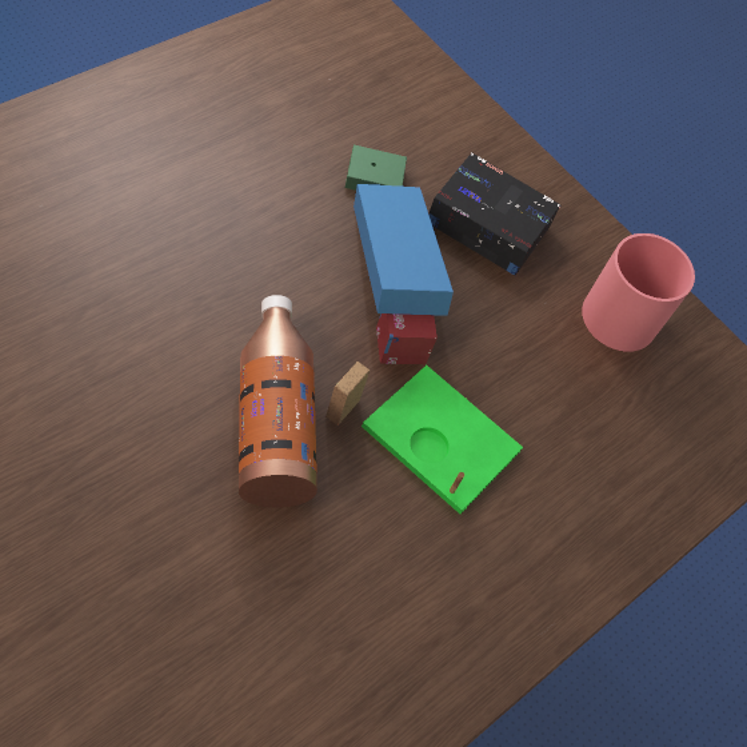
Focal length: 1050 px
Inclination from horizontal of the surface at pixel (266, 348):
24°
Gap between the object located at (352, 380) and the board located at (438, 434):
0.7 inches
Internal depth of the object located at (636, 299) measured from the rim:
3.6 inches
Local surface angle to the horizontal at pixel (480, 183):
0°
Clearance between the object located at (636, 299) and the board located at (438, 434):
6.7 inches
